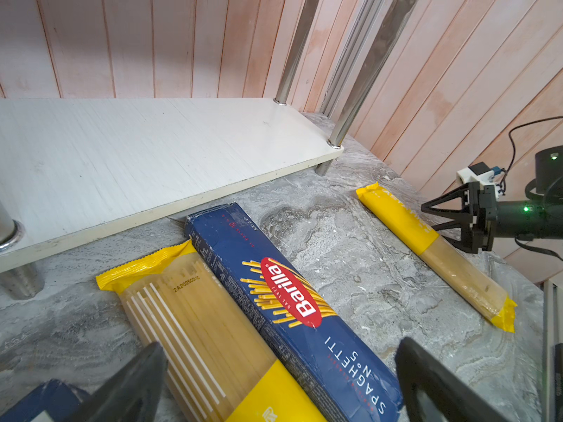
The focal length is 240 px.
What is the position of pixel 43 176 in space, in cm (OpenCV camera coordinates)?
(-20.6, -2.8, 20.4)

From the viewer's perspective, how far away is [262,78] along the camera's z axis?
2.048 ft

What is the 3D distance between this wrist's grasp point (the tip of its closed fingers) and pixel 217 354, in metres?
0.122

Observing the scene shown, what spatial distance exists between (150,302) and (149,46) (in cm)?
43.9

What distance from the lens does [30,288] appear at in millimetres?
192

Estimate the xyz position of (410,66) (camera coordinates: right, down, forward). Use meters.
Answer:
(0.352, -0.368, 0.656)

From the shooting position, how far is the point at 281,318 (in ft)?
0.730

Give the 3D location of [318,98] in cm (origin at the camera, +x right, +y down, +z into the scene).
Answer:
(12.3, -35.1, 80.6)

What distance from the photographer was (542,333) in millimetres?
409

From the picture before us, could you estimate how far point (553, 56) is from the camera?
0.480 meters

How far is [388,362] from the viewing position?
268mm

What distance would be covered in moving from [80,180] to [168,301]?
0.130m

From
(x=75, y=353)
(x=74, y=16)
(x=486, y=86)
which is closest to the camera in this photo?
(x=75, y=353)

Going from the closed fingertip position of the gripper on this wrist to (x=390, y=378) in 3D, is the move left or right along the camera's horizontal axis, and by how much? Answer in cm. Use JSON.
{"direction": "right", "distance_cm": 10.2}

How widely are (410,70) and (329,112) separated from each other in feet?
0.849

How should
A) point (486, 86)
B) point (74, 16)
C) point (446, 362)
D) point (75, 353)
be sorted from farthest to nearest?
point (486, 86) → point (74, 16) → point (446, 362) → point (75, 353)

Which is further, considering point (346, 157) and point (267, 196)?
point (346, 157)

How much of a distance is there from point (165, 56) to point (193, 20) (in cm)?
8.1

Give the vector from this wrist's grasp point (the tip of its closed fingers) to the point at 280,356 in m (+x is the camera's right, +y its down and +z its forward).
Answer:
(0.001, 0.073, 0.123)

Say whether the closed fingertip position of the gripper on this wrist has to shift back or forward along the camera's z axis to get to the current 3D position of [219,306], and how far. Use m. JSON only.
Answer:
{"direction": "forward", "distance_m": 0.128}

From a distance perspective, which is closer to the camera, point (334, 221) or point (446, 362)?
point (446, 362)

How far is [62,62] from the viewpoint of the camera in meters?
0.375

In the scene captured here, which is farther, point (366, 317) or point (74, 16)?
point (74, 16)

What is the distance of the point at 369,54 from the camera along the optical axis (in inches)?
14.90

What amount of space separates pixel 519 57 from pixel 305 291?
670 mm

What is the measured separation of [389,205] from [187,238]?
378 millimetres

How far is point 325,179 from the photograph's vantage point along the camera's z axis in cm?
50.3
